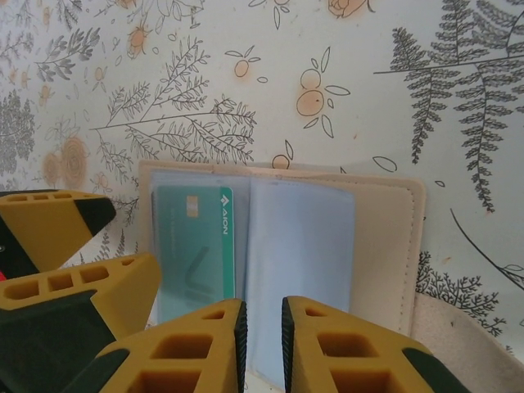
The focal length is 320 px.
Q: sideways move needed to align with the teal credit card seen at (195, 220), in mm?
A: Left: 35 millimeters
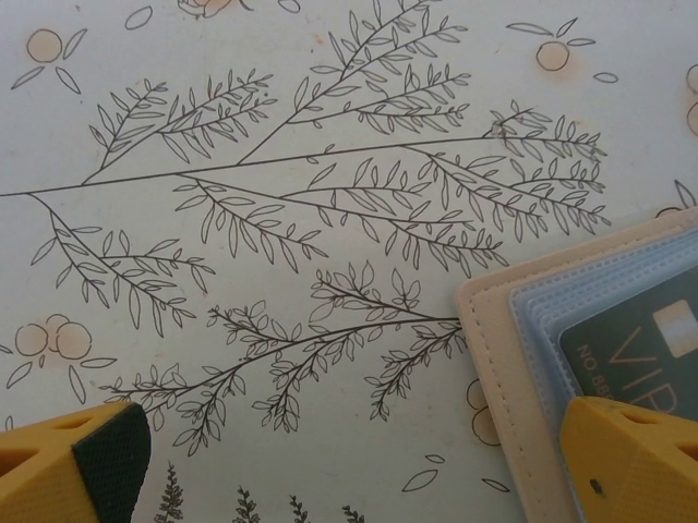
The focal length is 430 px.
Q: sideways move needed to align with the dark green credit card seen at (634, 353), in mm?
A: Right: 62 millimeters
